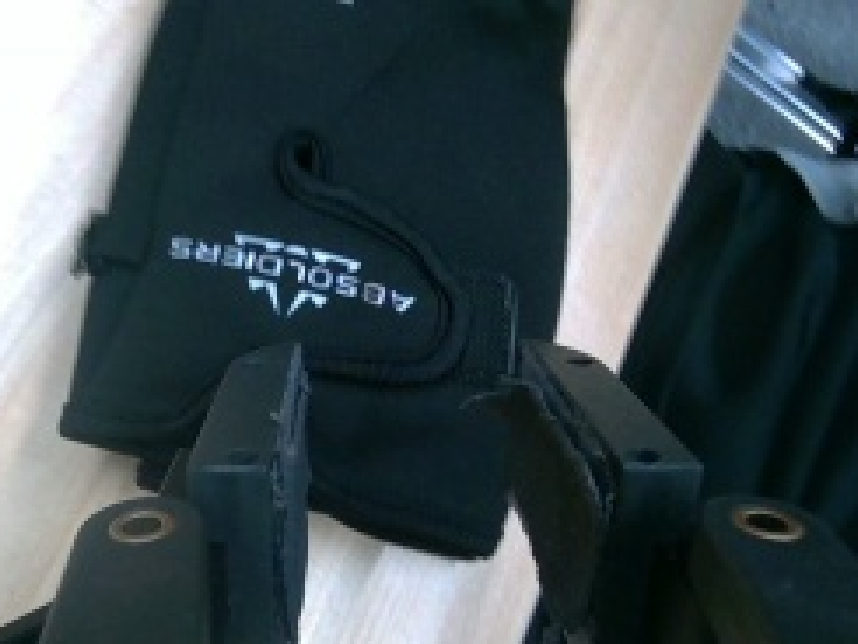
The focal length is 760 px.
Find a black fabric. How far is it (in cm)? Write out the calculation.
Position in the image: (334, 218)
Edge pixels: (94, 223), (559, 284)
Size in the image = sqrt((559 - 94)^2 + (284 - 223)^2) = 469 px
Physical size: about 11.5 cm
Depth = focal length * physical size / size in the image = 760 * 11.5 / 469 = 18.6 cm
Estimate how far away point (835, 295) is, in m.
0.264
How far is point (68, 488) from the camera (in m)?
0.166
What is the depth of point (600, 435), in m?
0.085
